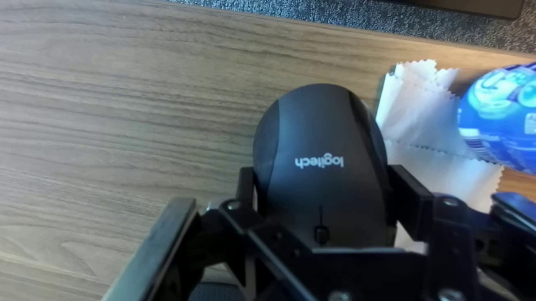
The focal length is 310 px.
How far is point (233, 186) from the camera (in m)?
0.224
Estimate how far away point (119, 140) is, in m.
0.232
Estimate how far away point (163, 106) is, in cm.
22.2
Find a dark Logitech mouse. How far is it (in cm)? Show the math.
Location: (320, 157)
Edge pixels: (253, 166), (386, 165)
Size in pixels = √((386 − 253)² + (166 − 165)²) = 133 px
Physical size ≈ 5.9 cm
Distance = focal length × physical size ÷ size in pixels = 310 × 5.9 ÷ 133 = 13.8 cm
